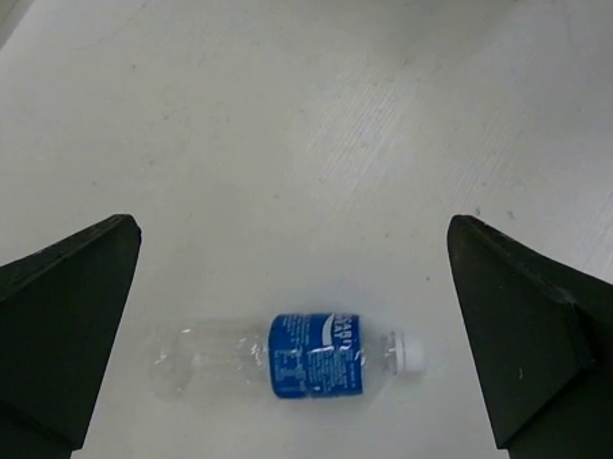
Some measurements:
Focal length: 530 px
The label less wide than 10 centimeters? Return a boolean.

True

